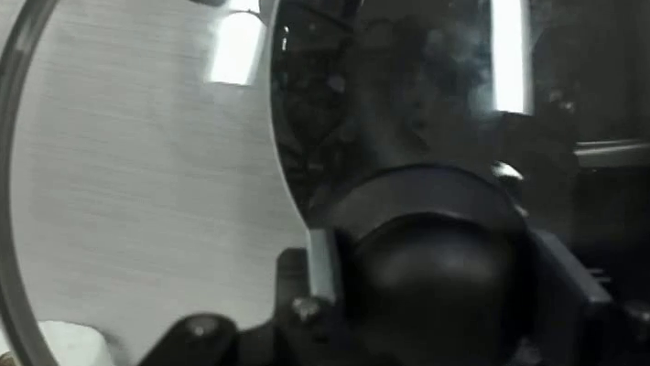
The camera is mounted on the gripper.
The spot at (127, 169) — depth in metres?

About 0.402 metres.

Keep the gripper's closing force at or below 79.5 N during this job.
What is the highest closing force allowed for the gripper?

79.5 N

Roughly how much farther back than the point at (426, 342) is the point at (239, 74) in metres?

Just about 0.211 metres.

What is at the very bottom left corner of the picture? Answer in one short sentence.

It is a whitish object with a rounded edge, only partly in view.

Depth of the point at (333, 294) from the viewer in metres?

Roughly 0.133 metres from the viewpoint.

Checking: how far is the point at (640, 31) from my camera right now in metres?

Looks like 0.199 metres.

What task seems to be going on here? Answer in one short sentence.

A gripper seems to be holding or reaching for a rounded black object.

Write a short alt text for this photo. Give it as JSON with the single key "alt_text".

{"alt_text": "Close-up from a gripper camera of a rounded black object between the jaws, with a grey surface on the left and a dark, glossy area reflecting bright lights."}

